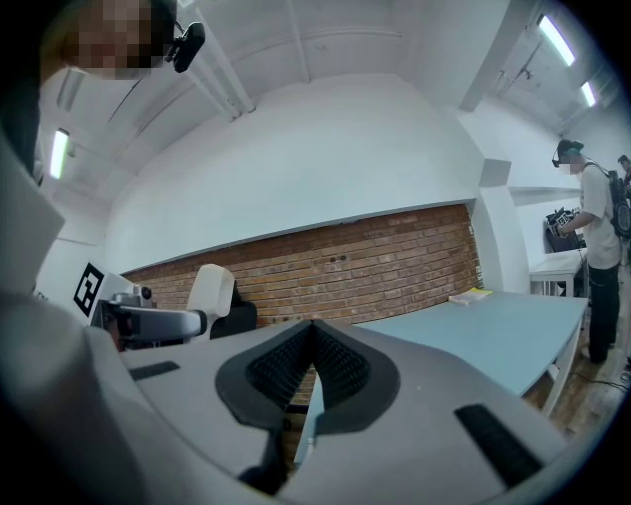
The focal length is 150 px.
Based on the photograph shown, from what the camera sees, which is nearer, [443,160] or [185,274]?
[443,160]

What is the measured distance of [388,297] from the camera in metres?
0.904

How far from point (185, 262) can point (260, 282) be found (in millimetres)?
852

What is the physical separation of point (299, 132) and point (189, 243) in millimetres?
1251

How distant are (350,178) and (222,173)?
3.368 feet

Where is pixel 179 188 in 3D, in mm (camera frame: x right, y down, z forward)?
(-1356, -629, 1125)

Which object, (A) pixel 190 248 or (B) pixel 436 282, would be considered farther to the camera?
(A) pixel 190 248

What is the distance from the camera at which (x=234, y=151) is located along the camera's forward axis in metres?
1.062

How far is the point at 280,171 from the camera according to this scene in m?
0.967

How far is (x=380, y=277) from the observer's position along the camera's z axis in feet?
3.043

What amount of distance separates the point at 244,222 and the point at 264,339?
1028 millimetres

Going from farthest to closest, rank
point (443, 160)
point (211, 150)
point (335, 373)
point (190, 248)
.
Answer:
point (211, 150)
point (190, 248)
point (443, 160)
point (335, 373)

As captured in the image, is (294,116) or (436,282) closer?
(436,282)

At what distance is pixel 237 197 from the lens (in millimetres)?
992

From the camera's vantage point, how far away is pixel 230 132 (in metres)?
1.112

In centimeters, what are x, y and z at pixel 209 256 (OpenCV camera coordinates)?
(-89.9, 3.8, 112.8)

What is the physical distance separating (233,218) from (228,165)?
0.514 metres

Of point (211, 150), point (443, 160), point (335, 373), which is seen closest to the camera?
point (335, 373)

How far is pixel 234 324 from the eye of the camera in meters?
0.844

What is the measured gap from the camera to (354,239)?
38.56 inches

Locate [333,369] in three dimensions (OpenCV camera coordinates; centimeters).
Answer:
(1.0, 6.7, 7.4)

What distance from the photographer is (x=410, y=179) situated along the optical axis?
82.9cm

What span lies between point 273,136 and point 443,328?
1.685 meters
